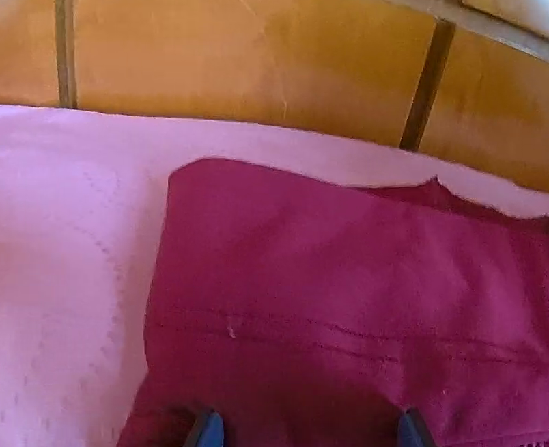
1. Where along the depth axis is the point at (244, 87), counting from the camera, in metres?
0.426 m
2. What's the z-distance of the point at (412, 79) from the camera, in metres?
0.408 m
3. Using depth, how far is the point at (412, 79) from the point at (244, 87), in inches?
6.7 in
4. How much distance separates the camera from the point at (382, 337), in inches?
5.3 in
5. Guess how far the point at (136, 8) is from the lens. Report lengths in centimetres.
37.9 cm
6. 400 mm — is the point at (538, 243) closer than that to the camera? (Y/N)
Y
